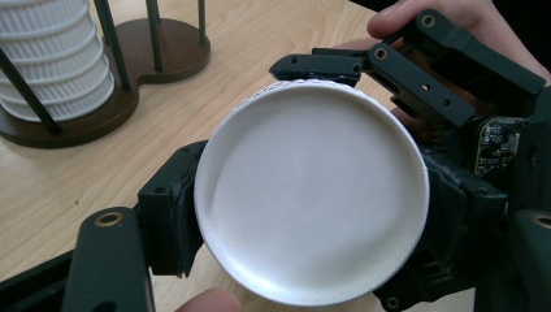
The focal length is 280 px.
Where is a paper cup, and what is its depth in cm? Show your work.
Position in the image: (312, 180)
Opposite edges: (230, 114), (392, 275)
Apparent size = sqrt((392 - 230)^2 + (275 - 114)^2) = 228 px
Real size: about 6.2 cm
Distance = focal length * real size / apparent size = 280 * 6.2 / 228 = 7.6 cm
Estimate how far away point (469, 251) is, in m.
0.07
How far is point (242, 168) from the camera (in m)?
0.08
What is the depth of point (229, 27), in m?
0.36
